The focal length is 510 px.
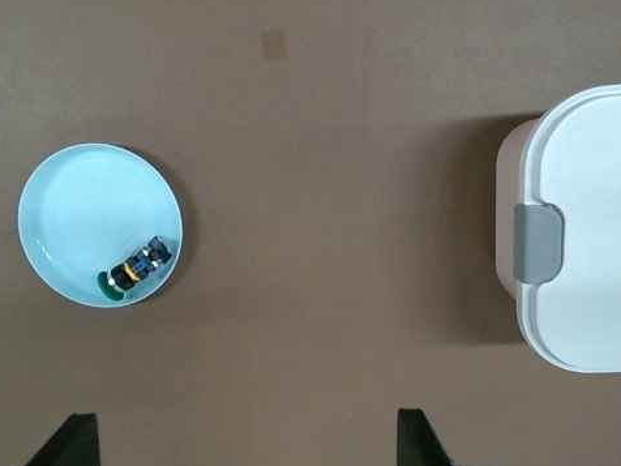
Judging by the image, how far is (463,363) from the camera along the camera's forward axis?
59.9 cm

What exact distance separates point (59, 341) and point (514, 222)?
516 millimetres

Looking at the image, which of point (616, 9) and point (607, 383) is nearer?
point (616, 9)

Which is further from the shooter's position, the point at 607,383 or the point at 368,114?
the point at 607,383

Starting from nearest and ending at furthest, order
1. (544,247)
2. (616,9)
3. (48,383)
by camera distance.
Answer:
(544,247), (616,9), (48,383)

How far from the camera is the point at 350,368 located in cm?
59.9

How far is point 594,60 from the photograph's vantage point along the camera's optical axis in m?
0.533

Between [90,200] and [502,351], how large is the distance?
502mm

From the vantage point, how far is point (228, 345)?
592mm

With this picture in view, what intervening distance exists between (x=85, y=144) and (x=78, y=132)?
0.028 metres

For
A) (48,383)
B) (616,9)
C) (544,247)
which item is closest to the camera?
(544,247)

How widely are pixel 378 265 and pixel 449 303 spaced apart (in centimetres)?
9.2

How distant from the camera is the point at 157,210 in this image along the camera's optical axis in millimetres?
556

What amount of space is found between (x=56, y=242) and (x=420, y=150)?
0.420 meters

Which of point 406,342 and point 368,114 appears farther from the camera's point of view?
point 406,342

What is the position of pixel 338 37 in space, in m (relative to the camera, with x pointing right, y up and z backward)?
(0.029, 0.203, -0.526)

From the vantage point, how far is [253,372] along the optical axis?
0.599 metres

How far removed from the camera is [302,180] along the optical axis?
555 mm

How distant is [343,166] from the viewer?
1.813 feet

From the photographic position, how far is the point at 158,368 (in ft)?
1.960

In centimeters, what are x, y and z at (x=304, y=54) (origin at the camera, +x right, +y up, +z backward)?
(-0.7, 18.7, -52.8)

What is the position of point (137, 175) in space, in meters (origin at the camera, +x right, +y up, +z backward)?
(-0.191, 0.063, -0.548)

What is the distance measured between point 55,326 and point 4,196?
163 mm
